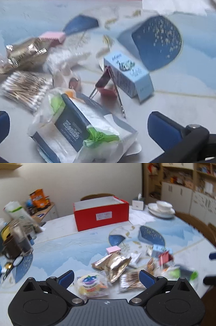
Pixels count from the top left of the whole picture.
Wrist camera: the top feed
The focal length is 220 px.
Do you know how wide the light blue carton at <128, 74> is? I'd say 0.047 m.
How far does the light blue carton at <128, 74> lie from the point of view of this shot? About 0.300 m.
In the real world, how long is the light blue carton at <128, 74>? Approximately 0.093 m.
